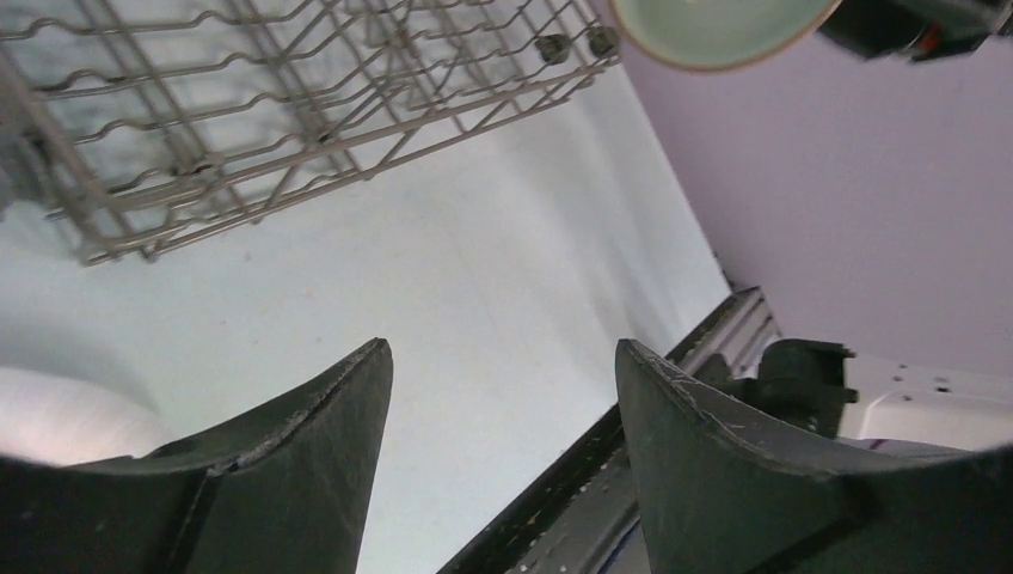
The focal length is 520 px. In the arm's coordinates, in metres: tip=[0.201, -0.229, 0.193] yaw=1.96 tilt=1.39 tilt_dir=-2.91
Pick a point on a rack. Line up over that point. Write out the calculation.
Rack: at (202, 114)
Where the gripper would land: (283, 435)
Offset right in the picture ~ -0.083 m
Offset up in the picture ~ 0.175 m
Picture right, in the arm's axes = (cos(yaw), sin(yaw)) = (cos(1.96), sin(1.96)) = (-0.379, 0.925)
Picture up, in the arm's axes = (-sin(yaw), cos(yaw)) = (-0.925, -0.379)
Move = offset right * picture right + offset up * picture up = -0.083 * (-0.379, 0.925) + 0.175 * (-0.925, -0.379) = (-0.130, -0.143) m
New position = tip + move = (0.201, -0.229) + (-0.130, -0.143) = (0.071, -0.372) m
Distance to move = sqrt((-0.130)**2 + (-0.143)**2) = 0.193 m
Lined up to begin with (within 0.02 m)? 0.193 >= 0.02, so no
